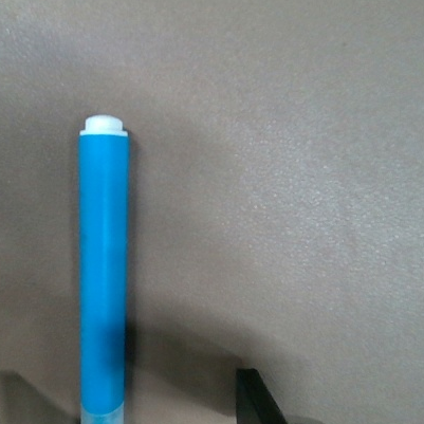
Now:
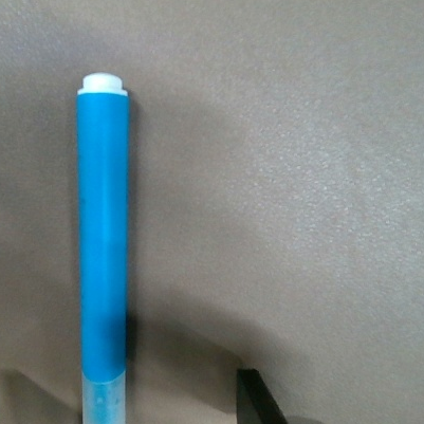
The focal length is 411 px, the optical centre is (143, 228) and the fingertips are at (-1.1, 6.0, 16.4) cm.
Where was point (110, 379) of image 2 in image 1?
[109, 411]
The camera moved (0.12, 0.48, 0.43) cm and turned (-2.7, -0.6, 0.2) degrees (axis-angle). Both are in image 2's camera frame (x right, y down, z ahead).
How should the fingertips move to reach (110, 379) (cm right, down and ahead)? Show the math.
In image 1: (109, 411)
Lens distortion: small
With the camera's turn undone = (109, 411) rotated by (2.7, 0.6, -0.2) degrees = (115, 388)
Parallax in y = 388 - 379 = 9 px, too small to triangulate
Depth by eye ≈ 13.6 cm
Right of the camera = (x - centre x) × depth / focal length = (110 - 143) × 13.6 / 411 = -1.1 cm
Down from the camera = (y - centre y) × depth / focal length = (379 - 228) × 13.6 / 411 = 5.0 cm
From the fingertips = (right, down, depth) - fingertips = (-1.1, 5.0, 13.6) - (-1.1, 6.0, 16.4) = (0.0, -1.0, -2.8) cm
Would closing now pinch that exact spot? maybe
